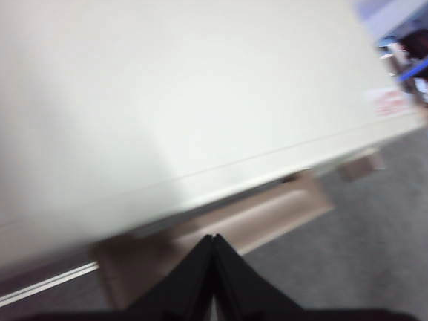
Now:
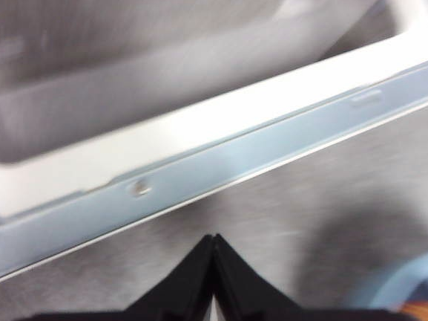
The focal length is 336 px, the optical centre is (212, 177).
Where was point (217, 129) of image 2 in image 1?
out of view
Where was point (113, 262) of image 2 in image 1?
out of view
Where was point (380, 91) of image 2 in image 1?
out of view
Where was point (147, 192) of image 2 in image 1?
out of view
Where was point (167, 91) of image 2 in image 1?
out of view
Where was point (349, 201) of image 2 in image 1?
out of view
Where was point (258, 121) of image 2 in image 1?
out of view
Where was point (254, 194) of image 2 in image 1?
out of view
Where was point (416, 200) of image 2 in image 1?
out of view
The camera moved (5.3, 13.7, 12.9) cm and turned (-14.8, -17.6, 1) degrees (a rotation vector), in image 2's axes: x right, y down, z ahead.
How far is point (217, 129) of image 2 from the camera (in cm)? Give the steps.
Same point in image 1: out of view, so can't triangulate
Estimated depth ≈ 16.1 cm
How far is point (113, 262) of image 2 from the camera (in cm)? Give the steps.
Same point in image 1: out of view, so can't triangulate
Estimated depth ≈ 18.4 cm
